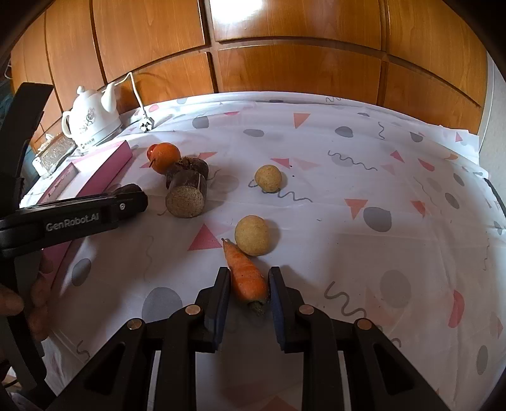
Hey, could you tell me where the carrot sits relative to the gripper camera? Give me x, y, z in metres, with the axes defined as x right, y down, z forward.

[0.000, 0.036, 0.109]

